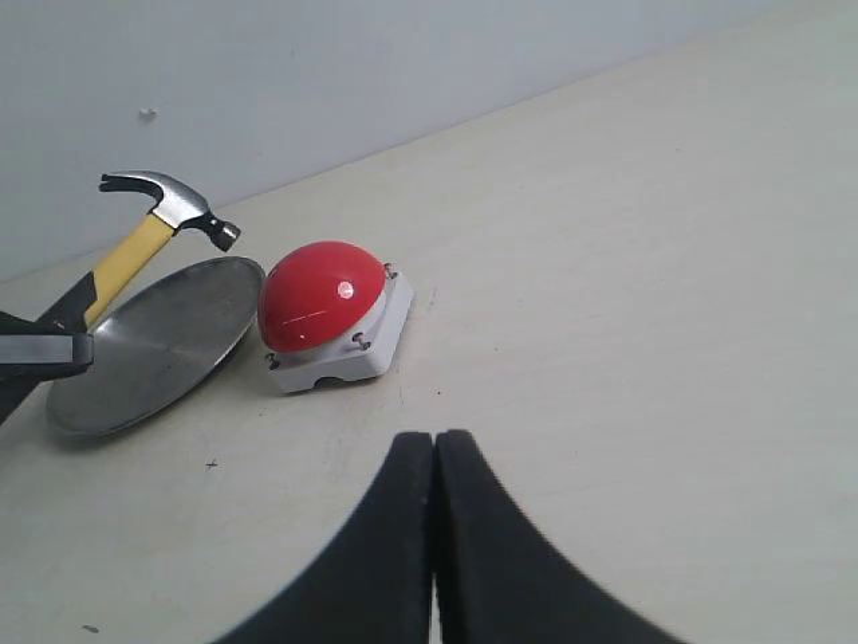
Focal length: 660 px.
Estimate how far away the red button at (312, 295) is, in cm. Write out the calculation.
Actual size: about 8.7 cm
Edges: (259, 322), (378, 262)
Apparent size = sqrt((378 - 259)^2 + (322 - 262)^2) = 133 px
Depth = focal length * actual size / apparent size = 660 * 8.7 / 133 = 43.2 cm
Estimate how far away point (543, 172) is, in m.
0.54
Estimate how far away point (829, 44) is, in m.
0.50
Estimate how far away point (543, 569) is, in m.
0.07
